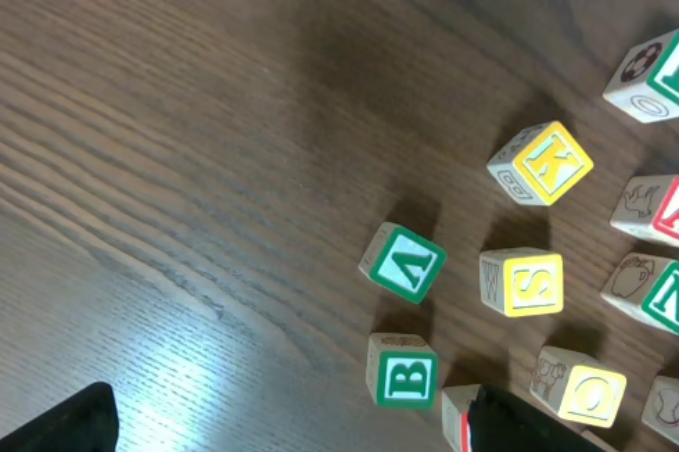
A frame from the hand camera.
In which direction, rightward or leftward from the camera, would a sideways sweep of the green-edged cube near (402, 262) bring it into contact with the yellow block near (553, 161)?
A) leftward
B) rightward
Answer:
B
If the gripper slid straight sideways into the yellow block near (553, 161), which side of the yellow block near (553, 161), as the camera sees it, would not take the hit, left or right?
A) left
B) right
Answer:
B
